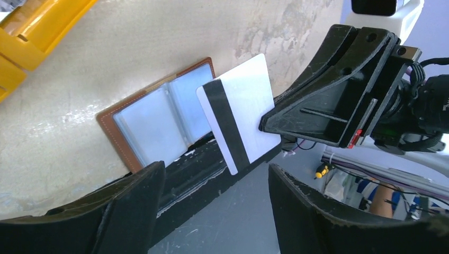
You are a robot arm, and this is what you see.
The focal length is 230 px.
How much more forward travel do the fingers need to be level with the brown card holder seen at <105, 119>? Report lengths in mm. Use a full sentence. The forward distance from the fingertips along the gripper's pointing direction to the brown card holder seen at <105, 119> is 78 mm.
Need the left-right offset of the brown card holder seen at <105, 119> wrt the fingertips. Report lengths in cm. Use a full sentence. The lateral shift required before the jaws line up with the brown card holder seen at <105, 119> is 11.5 cm left.
